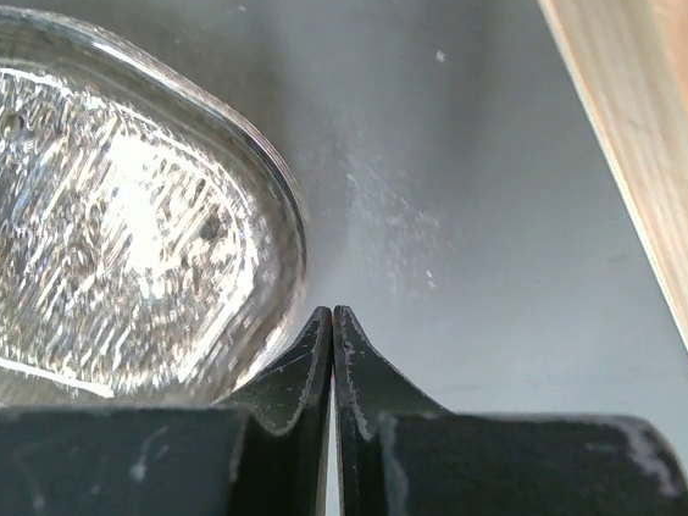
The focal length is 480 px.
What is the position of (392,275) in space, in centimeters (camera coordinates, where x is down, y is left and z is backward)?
(0.7, -2.0, -19.7)

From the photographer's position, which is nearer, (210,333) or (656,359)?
(210,333)

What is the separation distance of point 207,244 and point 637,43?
0.150m

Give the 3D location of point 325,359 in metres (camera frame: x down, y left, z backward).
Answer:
(0.021, 0.004, -0.101)

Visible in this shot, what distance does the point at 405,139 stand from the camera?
0.173m

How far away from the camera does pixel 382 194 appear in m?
0.182

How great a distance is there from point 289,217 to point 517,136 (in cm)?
9.1

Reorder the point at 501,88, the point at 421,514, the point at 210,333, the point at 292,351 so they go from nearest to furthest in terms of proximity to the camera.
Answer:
the point at 421,514
the point at 292,351
the point at 501,88
the point at 210,333

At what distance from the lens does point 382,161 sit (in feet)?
0.578

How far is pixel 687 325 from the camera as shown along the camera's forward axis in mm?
214

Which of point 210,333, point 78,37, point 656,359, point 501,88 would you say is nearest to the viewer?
point 78,37

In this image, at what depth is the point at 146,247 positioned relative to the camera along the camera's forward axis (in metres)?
0.176

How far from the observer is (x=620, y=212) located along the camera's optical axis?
0.196 metres

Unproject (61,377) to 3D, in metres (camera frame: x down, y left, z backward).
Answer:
(0.049, 0.116, -0.194)

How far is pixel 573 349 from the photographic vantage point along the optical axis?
0.736ft

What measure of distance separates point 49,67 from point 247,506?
0.162 m

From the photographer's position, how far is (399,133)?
172mm

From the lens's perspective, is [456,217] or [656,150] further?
[456,217]

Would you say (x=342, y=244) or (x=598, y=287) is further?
(x=598, y=287)

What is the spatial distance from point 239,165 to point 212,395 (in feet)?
0.327

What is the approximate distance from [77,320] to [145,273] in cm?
3.4

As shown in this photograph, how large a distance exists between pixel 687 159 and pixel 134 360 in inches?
8.15

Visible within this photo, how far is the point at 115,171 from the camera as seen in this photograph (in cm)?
16.4
